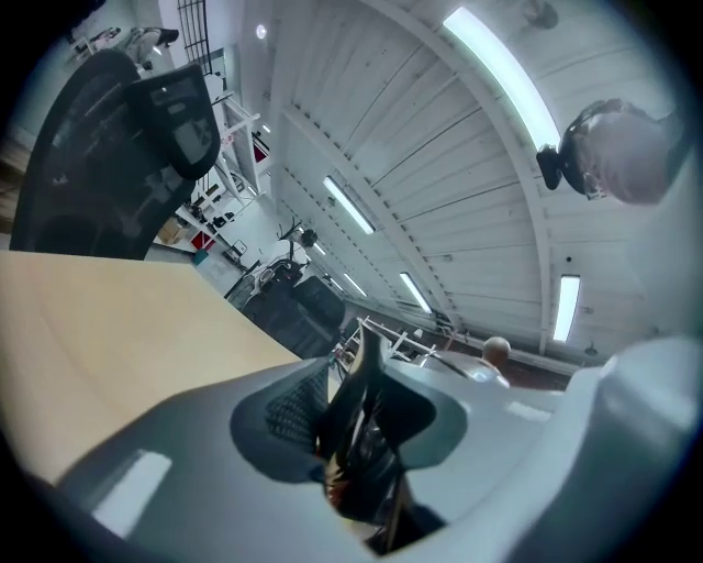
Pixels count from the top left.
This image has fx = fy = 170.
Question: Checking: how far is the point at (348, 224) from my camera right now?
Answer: Approx. 2.64 metres.

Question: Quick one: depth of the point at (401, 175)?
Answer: Approx. 1.32 metres.

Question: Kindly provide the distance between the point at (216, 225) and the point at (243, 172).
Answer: Approx. 2.60 metres.

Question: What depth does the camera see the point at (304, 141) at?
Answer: Approx. 1.68 metres.

